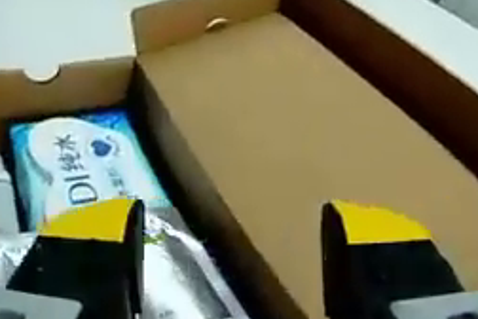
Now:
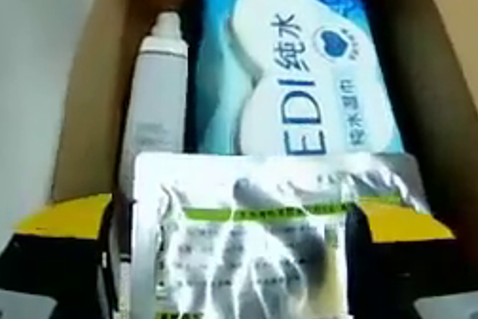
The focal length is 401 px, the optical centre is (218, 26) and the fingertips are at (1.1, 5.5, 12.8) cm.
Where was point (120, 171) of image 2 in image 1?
out of view
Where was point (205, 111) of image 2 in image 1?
[26, 212]
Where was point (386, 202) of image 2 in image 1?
[155, 238]
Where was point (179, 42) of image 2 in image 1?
[3, 172]
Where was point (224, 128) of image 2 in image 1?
[35, 217]
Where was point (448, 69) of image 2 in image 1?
[183, 147]
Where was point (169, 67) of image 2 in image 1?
[0, 189]
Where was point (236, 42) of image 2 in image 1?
[33, 161]
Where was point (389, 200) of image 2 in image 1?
[157, 236]
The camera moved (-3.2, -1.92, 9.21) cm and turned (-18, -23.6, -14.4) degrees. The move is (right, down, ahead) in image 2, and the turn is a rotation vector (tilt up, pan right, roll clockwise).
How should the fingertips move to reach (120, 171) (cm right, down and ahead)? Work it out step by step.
Match in image 1: out of view, so can't triangulate
Depth by eye ≈ 16.9 cm
Right of the camera ≈ -4.4 cm
Down from the camera ≈ 6.6 cm
Offset = (right, down, depth) - fingertips = (-4.4, 6.6, 16.9) - (1.1, 5.5, 12.8) = (-5.5, 1.1, 4.1) cm
If I closed now, would that point be between the fingertips? no
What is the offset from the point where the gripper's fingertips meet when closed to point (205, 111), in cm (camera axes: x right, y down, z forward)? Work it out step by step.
Match in image 1: (26, 212)
Lens distortion: too large to triangulate
Depth by eye ≈ 17.9 cm
Right of the camera = (x - centre x) * depth / focal length = (205 - 218) * 17.9 / 401 = -0.6 cm
Down from the camera = (y - centre y) * depth / focal length = (111 - 26) * 17.9 / 401 = 3.8 cm
Offset = (right, down, depth) - fingertips = (-0.6, 3.8, 17.9) - (1.1, 5.5, 12.8) = (-1.7, -1.7, 5.1) cm
If I closed now, would that point be between the fingertips? no
